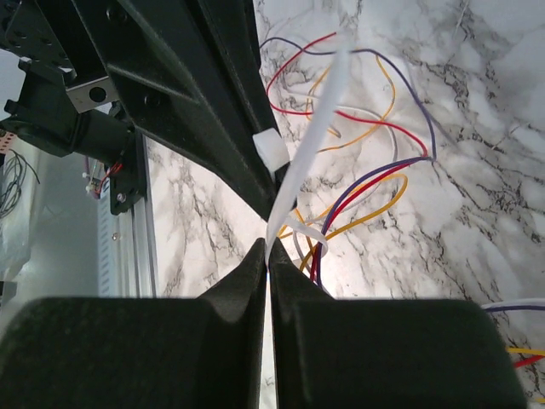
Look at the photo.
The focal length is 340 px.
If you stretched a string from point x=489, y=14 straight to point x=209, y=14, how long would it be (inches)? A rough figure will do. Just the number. 8
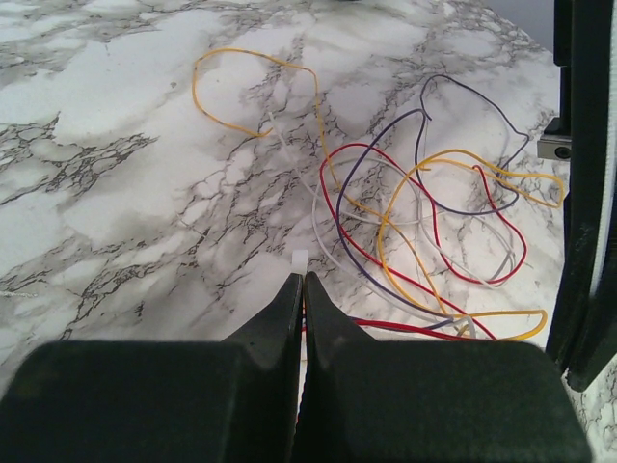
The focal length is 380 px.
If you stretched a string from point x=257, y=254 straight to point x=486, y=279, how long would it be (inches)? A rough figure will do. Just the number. 6
